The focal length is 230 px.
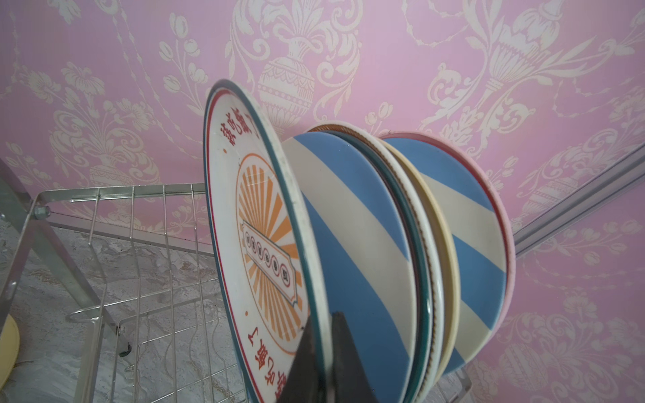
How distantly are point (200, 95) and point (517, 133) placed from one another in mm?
512

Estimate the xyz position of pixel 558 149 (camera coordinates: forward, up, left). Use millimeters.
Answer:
(396, 76, -411)

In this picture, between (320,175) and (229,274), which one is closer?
(320,175)

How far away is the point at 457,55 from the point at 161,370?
2.095 feet

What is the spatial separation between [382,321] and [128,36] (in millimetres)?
418

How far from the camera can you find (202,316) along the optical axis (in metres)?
0.44

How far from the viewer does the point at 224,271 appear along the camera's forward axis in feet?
0.70

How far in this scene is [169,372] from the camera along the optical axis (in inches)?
14.80

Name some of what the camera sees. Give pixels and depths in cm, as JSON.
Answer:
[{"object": "blue-white striped plate", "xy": [348, 227], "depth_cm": 12.9}, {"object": "sunburst plate", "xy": [258, 227], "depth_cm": 17.1}, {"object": "pink plate", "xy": [510, 265], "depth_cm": 14.4}]

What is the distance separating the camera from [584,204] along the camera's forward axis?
0.45 meters

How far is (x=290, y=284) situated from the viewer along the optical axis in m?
0.14

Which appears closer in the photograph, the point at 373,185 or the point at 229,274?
the point at 373,185

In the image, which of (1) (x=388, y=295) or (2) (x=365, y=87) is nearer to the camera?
(1) (x=388, y=295)

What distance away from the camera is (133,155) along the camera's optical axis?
403 mm

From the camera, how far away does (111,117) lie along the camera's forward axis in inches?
14.15

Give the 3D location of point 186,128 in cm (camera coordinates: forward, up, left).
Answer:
(37.1, 10.5, 22.5)

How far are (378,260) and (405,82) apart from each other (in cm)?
29.5

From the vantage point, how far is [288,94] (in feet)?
1.11
